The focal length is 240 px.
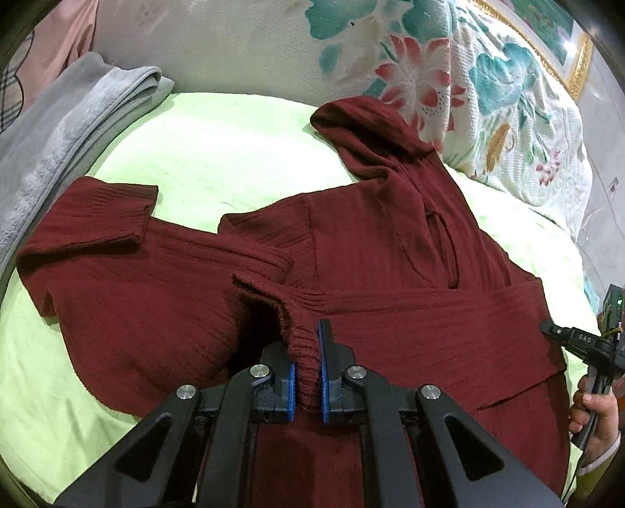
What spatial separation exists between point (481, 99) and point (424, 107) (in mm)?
135

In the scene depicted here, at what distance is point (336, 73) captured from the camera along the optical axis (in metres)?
0.285

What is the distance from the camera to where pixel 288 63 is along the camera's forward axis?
10.71 inches

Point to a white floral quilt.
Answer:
[469,78]

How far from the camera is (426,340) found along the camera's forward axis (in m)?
0.187

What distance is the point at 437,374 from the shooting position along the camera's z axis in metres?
0.172

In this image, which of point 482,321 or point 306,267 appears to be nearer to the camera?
point 306,267

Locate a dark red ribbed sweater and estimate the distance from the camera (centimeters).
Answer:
(390, 274), 20.8 centimeters

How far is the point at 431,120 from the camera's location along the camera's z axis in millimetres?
329

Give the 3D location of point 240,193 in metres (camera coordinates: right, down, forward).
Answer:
(-0.065, -0.068, 0.223)

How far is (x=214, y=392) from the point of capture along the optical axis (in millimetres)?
69

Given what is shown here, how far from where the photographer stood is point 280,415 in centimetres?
6.6

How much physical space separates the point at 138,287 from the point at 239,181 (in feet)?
0.464

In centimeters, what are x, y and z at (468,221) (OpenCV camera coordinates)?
(22.2, -5.8, 27.9)

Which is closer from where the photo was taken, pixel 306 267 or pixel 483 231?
pixel 306 267

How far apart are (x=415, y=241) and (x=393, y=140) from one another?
0.154 m

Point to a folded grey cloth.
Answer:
(78,117)

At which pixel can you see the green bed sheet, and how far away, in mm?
[234,136], 257 mm

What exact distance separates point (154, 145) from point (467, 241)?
1.329 feet

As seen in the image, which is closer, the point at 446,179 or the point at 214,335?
the point at 214,335

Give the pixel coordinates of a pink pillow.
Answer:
(39, 59)

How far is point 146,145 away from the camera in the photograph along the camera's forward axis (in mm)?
219
